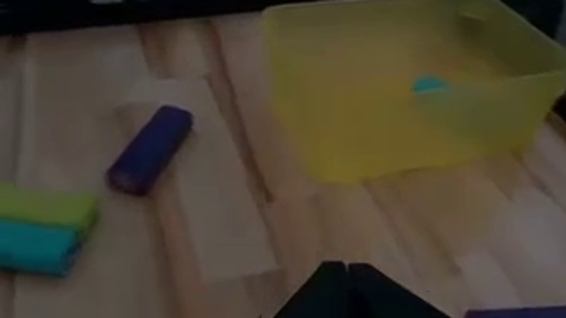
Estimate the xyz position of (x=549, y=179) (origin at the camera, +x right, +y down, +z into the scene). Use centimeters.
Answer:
(17.7, 1.4, 36.6)

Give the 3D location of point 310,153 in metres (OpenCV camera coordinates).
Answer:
(0.017, -0.003, 0.347)

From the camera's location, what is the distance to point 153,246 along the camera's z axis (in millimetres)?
307

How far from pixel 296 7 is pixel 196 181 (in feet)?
0.479

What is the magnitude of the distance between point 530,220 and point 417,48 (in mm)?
173

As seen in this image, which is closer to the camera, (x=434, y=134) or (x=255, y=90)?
(x=434, y=134)

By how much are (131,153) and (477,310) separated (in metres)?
0.219

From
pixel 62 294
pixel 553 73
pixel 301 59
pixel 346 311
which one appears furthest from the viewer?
pixel 301 59

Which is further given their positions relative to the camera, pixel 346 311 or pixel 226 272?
pixel 226 272

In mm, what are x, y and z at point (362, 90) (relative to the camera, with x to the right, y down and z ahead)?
(61, -53, 436)

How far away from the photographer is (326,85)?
43.3 centimetres

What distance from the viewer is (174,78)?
1.451ft

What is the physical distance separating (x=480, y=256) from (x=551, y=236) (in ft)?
0.169

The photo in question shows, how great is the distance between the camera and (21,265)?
0.282 meters

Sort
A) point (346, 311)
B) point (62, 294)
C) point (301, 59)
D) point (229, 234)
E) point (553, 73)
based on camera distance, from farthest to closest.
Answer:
point (301, 59) > point (553, 73) > point (229, 234) > point (62, 294) > point (346, 311)

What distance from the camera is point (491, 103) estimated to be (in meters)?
0.348

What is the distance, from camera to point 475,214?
33.8 centimetres

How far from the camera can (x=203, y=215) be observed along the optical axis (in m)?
0.327

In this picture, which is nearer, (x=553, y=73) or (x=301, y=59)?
(x=553, y=73)

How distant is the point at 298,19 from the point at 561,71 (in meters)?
0.179

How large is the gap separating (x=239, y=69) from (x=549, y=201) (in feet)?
0.823

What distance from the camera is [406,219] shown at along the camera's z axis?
331mm

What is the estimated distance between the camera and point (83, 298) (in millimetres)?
278
